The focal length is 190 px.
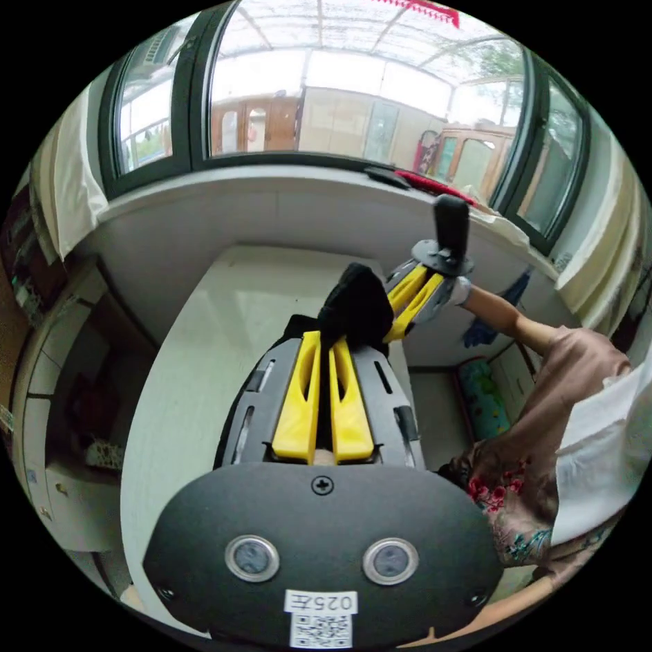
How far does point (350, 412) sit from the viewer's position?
72mm

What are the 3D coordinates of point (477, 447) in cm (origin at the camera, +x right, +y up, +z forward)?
(48.4, -38.4, 42.4)

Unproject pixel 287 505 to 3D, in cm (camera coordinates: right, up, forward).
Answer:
(-1.1, -4.8, 3.8)

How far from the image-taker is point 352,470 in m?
0.047

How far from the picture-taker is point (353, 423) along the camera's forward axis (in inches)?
2.65

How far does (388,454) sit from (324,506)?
2.9 cm

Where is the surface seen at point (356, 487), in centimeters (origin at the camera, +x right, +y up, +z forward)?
(0.8, -4.5, 4.2)

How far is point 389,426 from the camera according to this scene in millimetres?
65

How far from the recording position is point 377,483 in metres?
0.043

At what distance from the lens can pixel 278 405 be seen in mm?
74

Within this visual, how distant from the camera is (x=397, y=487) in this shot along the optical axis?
0.135 ft

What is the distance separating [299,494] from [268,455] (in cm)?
2.2

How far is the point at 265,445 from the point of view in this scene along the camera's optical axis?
0.195 feet

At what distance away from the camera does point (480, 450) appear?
39.3 cm
